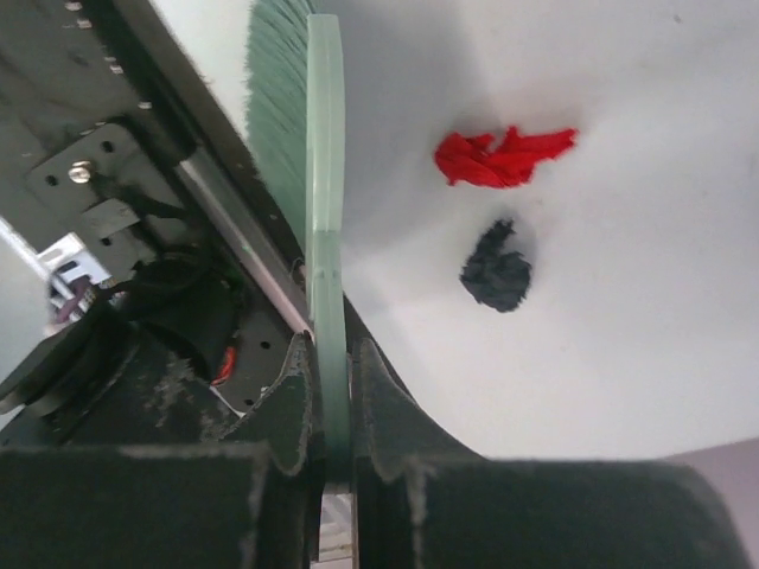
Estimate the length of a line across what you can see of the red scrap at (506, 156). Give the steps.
Physical size ≈ 5.8 cm
Endpoints: (436, 165), (566, 150)
Size in the image = √((566 - 436)² + (165 - 150)²) = 131 px
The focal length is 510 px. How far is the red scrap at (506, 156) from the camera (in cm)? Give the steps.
Distance from the camera = focal length × physical size / size in the image = 510 × 5.8 / 131 = 22.6 cm
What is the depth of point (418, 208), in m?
0.263
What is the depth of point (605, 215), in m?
0.255
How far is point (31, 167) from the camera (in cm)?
26.2
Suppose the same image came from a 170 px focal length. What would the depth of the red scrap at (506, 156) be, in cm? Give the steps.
Distance from the camera = focal length × physical size / size in the image = 170 × 5.8 / 131 = 7.5 cm
